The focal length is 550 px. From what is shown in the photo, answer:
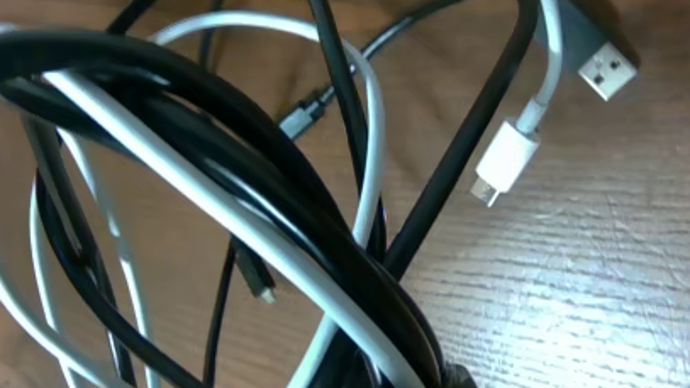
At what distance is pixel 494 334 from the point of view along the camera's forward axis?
196 mm

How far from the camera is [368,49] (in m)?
0.205

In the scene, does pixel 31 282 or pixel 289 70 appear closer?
pixel 289 70

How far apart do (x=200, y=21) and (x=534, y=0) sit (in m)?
0.146

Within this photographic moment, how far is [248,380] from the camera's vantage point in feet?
0.929

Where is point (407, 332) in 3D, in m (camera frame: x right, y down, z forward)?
(0.009, 0.021, 0.080)

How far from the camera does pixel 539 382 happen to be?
187 millimetres

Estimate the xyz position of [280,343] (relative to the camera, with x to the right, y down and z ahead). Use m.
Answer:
(-0.030, 0.072, 0.264)

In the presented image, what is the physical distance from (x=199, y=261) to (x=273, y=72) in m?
0.110

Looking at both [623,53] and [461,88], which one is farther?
[461,88]

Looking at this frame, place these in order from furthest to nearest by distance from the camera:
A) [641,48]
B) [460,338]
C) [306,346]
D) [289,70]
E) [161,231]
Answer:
1. [161,231]
2. [306,346]
3. [289,70]
4. [460,338]
5. [641,48]

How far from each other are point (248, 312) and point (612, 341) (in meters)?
0.170

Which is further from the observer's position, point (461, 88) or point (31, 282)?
point (31, 282)

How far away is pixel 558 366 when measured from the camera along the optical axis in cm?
18.3

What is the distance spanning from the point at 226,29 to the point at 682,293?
0.674 feet

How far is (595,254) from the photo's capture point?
6.67 inches

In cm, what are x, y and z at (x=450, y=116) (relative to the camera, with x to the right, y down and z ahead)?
(3.7, -2.7, 19.3)

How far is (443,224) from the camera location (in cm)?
20.1

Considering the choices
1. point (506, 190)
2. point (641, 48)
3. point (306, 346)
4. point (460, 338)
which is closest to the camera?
point (641, 48)

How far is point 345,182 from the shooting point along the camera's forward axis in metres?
0.224

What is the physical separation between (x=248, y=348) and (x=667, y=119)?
0.704ft

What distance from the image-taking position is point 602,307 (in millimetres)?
170

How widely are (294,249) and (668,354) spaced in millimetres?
143
